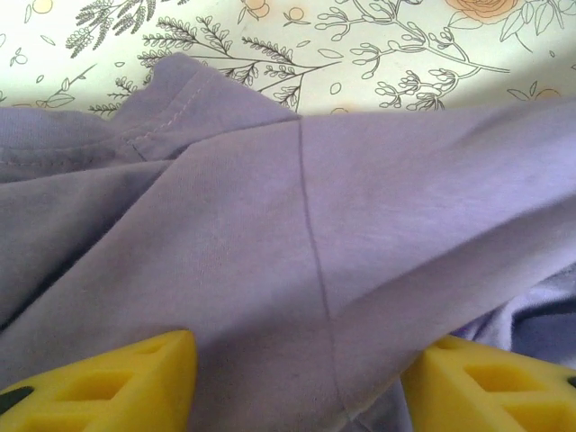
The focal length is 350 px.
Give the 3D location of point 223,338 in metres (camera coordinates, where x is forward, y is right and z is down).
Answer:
(0.094, -0.018, 0.033)

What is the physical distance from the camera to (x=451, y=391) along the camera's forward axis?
0.213 feet

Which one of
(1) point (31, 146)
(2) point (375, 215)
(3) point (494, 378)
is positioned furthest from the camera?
(1) point (31, 146)

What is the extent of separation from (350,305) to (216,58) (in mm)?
127

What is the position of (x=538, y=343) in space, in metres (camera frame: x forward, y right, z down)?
(0.100, 0.071, 0.037)

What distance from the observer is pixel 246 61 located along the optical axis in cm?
15.8

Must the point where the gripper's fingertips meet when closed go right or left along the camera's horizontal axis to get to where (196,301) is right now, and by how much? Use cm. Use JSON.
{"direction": "left", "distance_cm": 2.8}

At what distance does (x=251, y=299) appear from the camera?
0.094m

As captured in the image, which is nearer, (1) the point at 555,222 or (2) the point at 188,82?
(1) the point at 555,222

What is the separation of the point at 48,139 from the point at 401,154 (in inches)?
5.25

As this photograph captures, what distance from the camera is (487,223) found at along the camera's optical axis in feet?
0.286

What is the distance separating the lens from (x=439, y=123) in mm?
107

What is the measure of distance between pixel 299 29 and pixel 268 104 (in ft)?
0.174

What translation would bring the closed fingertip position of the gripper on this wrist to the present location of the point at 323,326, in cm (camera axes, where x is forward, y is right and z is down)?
(-0.3, 0.7, -0.6)

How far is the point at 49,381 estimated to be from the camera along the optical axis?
6.6cm

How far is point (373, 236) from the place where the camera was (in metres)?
0.091

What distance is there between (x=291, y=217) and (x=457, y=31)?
0.130 m

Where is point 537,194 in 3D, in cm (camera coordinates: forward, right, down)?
(8.6, 6.1, -0.5)

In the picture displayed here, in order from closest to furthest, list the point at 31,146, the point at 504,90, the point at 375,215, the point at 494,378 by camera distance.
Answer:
1. the point at 494,378
2. the point at 375,215
3. the point at 31,146
4. the point at 504,90

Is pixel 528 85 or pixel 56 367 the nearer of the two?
pixel 56 367

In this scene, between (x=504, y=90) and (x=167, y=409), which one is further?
(x=504, y=90)

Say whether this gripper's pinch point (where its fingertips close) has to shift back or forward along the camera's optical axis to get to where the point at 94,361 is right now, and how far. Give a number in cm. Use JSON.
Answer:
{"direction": "back", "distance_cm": 2.0}

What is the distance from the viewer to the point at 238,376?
93 millimetres

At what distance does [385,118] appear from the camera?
0.115 metres

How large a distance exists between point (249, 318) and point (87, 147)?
9.9 centimetres

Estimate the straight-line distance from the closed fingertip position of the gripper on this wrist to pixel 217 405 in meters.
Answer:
0.027

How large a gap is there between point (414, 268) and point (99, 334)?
8.9 cm
